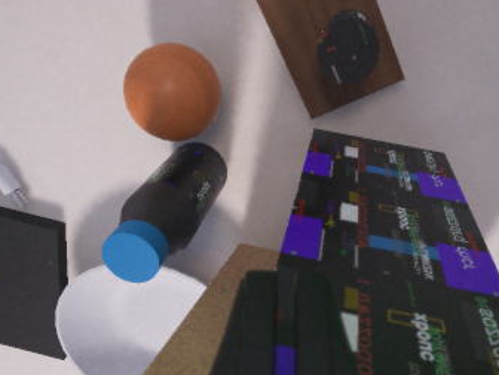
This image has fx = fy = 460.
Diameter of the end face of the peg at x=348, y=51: 0.030m
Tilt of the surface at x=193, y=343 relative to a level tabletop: 72°
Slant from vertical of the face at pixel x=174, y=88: 60°
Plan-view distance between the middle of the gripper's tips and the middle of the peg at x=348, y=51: 0.028m
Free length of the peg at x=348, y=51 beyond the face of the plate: 0.046m
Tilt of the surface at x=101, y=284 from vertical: 50°
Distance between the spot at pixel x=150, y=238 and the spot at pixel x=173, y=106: 0.074m
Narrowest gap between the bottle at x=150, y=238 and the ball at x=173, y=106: 0.012m
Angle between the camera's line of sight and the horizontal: 62°
